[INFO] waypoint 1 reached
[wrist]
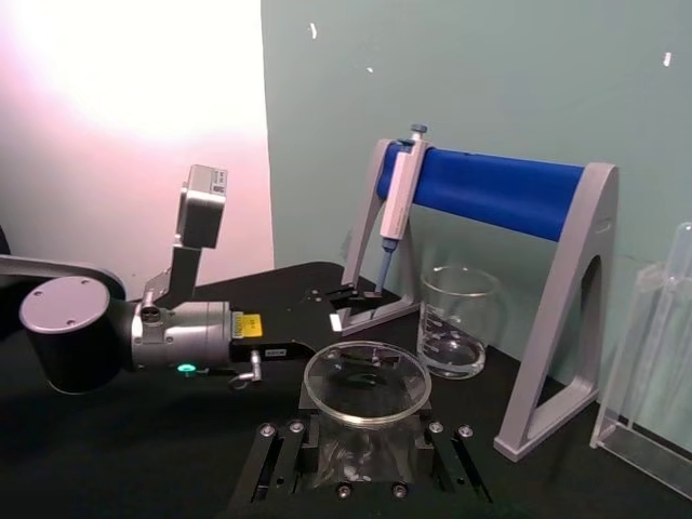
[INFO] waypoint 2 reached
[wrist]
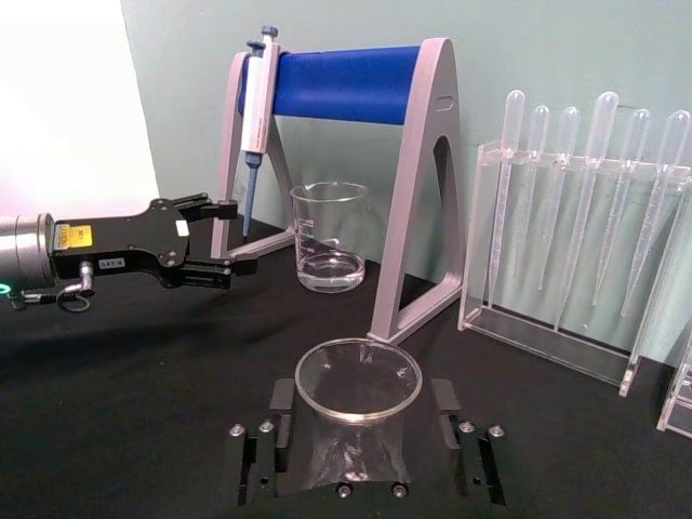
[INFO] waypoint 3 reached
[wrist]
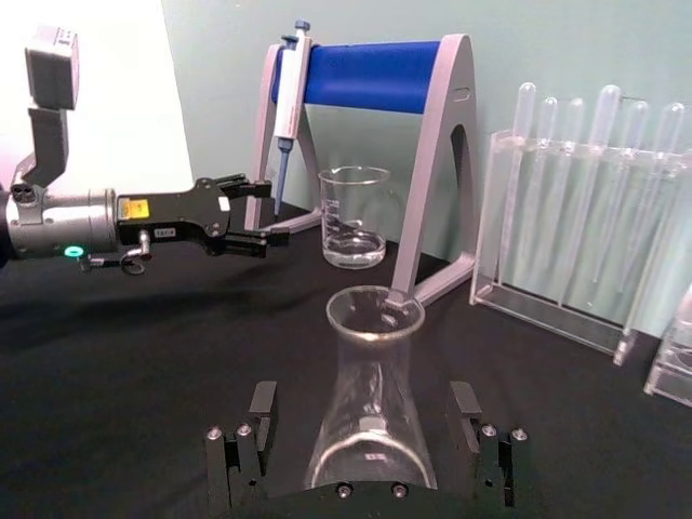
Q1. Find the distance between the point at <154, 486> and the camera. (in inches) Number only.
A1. 11.0

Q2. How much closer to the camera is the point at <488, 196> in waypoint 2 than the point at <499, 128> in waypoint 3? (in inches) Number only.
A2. 3.1

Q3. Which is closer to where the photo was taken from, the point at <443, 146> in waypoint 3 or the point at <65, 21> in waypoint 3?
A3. point at <443, 146> in waypoint 3

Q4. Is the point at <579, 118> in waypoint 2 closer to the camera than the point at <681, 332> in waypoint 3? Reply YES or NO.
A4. YES

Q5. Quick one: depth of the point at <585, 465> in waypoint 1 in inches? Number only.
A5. 15.6

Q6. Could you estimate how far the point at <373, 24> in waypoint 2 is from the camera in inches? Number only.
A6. 19.3

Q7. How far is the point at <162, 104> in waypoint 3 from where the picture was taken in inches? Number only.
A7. 39.8

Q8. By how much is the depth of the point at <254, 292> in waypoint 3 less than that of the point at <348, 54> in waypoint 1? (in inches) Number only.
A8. 8.9

